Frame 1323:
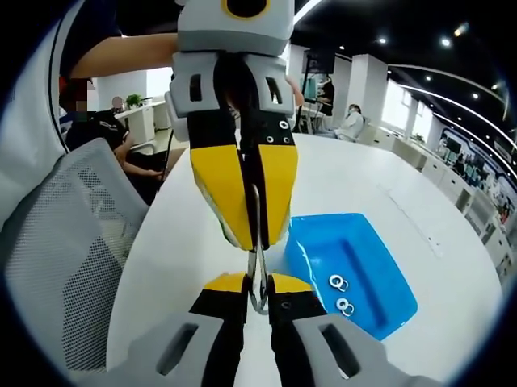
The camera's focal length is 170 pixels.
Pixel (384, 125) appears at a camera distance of three hundred forty-four centimetres.
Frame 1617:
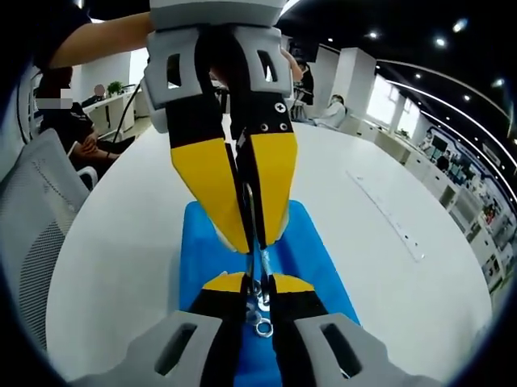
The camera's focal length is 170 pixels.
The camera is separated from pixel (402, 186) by forty-four centimetres.
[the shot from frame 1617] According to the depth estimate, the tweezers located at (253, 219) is seven centimetres from the camera.
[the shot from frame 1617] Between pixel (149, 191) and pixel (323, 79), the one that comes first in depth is pixel (149, 191).
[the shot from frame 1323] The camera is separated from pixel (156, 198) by twenty-eight centimetres.
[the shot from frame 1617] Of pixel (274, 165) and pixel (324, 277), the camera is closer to pixel (274, 165).
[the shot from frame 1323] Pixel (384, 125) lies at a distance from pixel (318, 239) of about five hundred three centimetres.
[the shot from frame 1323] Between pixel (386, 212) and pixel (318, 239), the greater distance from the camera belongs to pixel (386, 212).
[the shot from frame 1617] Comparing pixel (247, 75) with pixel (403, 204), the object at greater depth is pixel (403, 204).
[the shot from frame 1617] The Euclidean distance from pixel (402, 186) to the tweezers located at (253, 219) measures sixty-two centimetres.
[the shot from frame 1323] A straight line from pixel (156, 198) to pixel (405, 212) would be fifty-eight centimetres long.
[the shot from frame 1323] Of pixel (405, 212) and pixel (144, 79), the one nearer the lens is pixel (405, 212).
